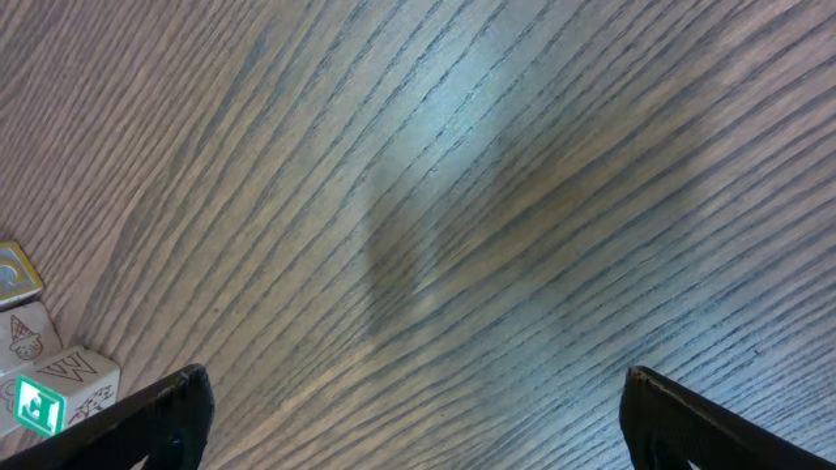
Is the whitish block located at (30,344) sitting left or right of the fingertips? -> Left
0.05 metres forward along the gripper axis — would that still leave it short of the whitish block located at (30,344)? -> Yes
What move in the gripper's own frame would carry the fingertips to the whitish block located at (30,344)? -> Left: 0.206 metres / down: 0.076 metres / forward: 0.107 metres
